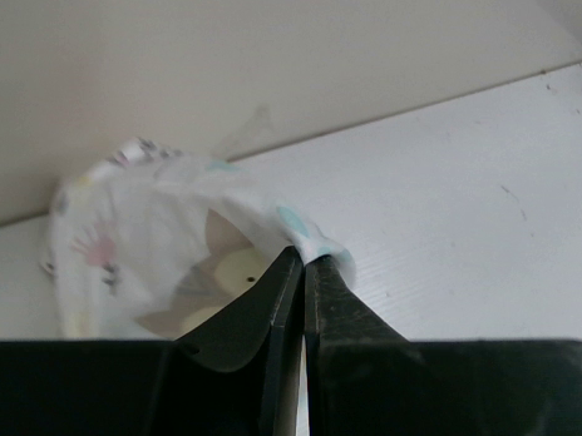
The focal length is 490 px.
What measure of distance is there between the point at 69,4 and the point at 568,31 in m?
0.509

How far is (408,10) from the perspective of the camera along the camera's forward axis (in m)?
0.360

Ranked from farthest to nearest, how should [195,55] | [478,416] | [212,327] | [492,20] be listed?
1. [492,20]
2. [195,55]
3. [212,327]
4. [478,416]

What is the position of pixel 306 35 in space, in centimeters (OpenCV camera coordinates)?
(1.1, -12.6, 33.6)

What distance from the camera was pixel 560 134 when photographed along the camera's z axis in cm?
54.4

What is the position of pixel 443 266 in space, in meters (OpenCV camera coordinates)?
(0.138, 0.043, 0.436)

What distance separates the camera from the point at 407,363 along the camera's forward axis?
33 mm

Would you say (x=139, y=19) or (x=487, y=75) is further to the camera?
(x=487, y=75)

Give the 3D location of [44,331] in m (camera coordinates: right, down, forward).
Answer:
(-0.169, 0.078, 0.349)

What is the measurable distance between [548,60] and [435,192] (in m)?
0.251

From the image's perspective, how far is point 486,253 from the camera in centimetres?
45.1

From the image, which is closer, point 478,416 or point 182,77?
point 478,416

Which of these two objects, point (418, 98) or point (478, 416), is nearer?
point (478, 416)

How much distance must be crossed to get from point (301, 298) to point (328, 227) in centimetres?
30.5

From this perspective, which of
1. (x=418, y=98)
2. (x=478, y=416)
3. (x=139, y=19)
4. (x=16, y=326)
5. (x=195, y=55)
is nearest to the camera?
(x=478, y=416)

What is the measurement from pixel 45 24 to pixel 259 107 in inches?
6.82

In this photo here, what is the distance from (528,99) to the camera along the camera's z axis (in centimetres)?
55.6

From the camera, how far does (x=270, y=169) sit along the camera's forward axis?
1.441 ft

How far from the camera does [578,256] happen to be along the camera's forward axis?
477mm

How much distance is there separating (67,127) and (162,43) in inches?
3.35

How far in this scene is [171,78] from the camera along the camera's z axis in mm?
316

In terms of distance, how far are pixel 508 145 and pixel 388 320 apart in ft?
0.831

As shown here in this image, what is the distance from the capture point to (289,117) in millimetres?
420
